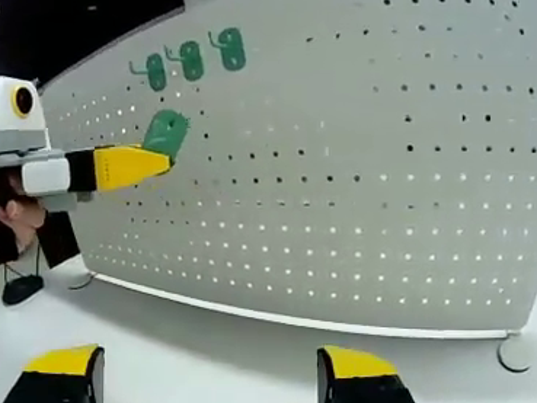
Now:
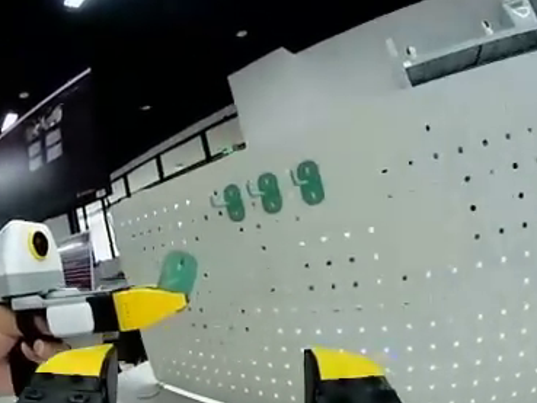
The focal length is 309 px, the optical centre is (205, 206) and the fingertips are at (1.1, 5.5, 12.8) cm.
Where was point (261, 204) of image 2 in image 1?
[182, 71]
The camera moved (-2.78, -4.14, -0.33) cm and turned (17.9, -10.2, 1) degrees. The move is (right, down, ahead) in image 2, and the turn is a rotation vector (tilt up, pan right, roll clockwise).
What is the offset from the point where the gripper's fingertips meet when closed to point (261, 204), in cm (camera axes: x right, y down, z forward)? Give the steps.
Same point in image 1: (182, 71)
Lens distortion: too large to triangulate
Estimated depth ≈ 34.5 cm
Right of the camera = (x − centre x) × depth ÷ focal length = (261 − 205) × 34.5 ÷ 309 = 6.3 cm
Down from the camera = (y − centre y) × depth ÷ focal length = (204 − 206) × 34.5 ÷ 309 = -0.2 cm
From the fingertips = (right, down, depth) − fingertips = (6.3, -0.2, 34.5) − (1.1, 5.5, 12.8) = (5.2, -5.7, 21.7) cm
Between the fingers? no
